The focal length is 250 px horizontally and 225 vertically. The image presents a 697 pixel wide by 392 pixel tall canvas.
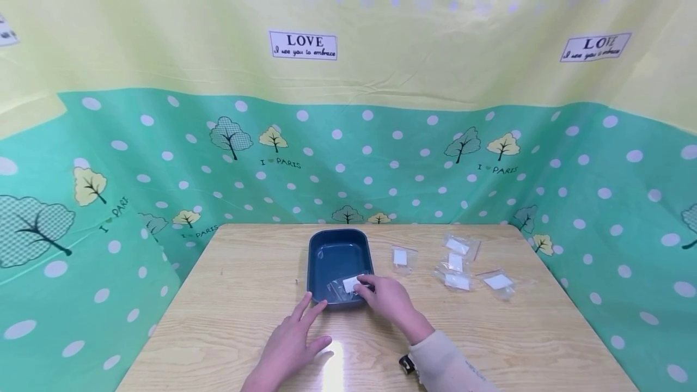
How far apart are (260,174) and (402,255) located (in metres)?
0.482

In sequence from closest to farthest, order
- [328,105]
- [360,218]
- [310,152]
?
[328,105] → [310,152] → [360,218]

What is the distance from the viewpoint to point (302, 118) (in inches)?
23.35

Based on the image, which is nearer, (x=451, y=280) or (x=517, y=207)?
(x=451, y=280)

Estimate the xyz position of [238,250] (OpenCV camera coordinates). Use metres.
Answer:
(-0.344, 0.180, 0.765)

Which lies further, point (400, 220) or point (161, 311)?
point (400, 220)

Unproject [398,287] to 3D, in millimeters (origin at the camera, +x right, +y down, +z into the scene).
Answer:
(99, 216, 541)

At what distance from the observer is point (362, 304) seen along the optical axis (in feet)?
2.027

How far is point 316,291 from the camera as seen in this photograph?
64.5 cm

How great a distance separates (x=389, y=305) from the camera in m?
0.493

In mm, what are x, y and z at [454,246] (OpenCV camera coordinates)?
(309, 168, 764)

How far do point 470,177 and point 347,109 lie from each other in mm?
431

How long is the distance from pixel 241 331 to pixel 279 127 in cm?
53.6

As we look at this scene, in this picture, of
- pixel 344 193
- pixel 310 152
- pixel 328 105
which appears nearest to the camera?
pixel 328 105

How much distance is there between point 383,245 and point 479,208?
33.5cm

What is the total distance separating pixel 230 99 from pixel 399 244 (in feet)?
2.025

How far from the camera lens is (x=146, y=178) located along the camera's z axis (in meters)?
0.646

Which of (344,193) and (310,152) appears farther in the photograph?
(344,193)

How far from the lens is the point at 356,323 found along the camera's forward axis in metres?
0.586

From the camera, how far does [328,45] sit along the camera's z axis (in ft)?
1.699

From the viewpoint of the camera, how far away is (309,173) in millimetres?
710

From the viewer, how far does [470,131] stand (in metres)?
0.655

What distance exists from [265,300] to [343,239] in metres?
0.264
